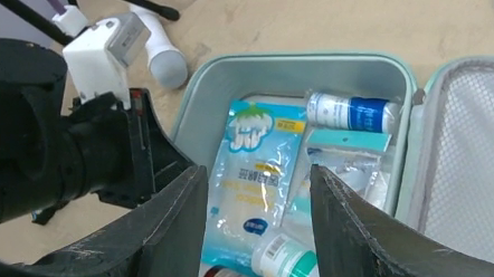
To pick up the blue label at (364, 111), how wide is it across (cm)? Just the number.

3.1

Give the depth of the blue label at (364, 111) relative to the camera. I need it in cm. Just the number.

39.2

